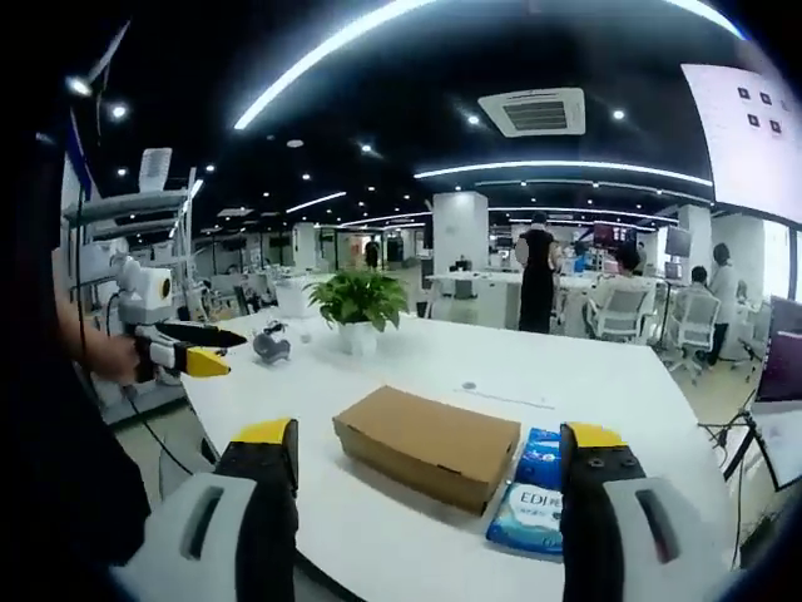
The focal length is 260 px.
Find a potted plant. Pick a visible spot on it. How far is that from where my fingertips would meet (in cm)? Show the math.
Where the fingertips would meet: at (443, 413), depth: about 12.8 cm
Potted plant: at (357, 300), depth: about 89.8 cm
Forward = object depth - fingertip depth = 89.8 - 12.8 = 77.0 cm
Right of the fingertips: about -23.4 cm
Down from the fingertips: about -7.5 cm
Straight-line distance = sqrt(forward^2 + right^2 + down^2) = sqrt(77.0^2 + (-23.4)^2 + (-7.5)^2) = 80.8 cm
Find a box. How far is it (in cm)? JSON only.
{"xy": [449, 452], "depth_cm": 34.8}
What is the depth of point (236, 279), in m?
5.304
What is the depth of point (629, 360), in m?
0.772
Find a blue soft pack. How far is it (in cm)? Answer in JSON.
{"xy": [539, 511], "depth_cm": 24.5}
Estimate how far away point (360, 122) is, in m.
2.437
